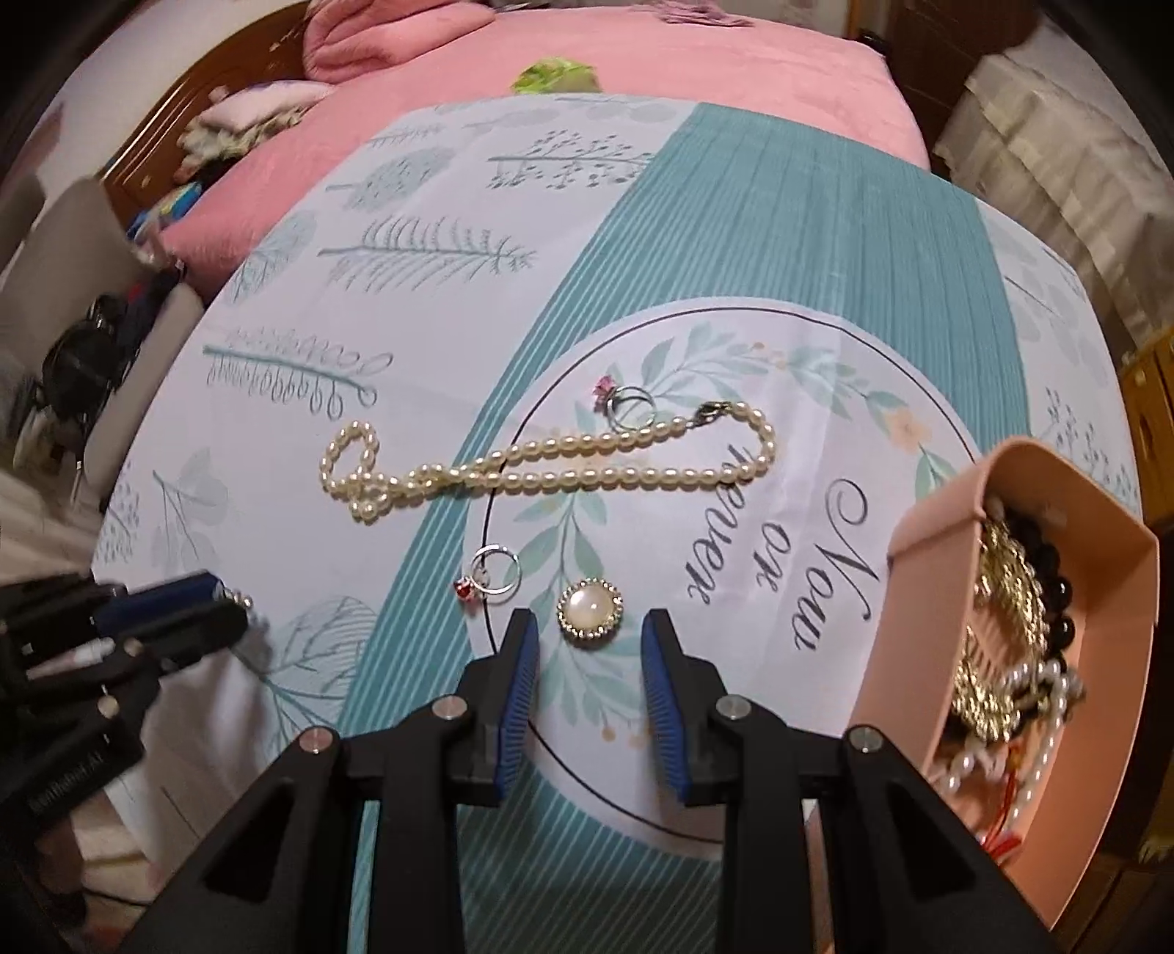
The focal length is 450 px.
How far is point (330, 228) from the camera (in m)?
0.23
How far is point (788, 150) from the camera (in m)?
0.20
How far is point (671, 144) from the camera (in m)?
0.21
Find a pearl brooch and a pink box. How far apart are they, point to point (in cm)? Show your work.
Pearl brooch: at (588, 602), depth: about 13.2 cm
Pink box: at (946, 573), depth: about 8.9 cm
Offset across the image: about 9.4 cm
Depth offset = 13.2 - 8.9 = 4.3 cm
Total distance = sqrt(offset across the image^2 + depth offset^2) = sqrt(9.4^2 + 4.3^2) = 10.3 cm
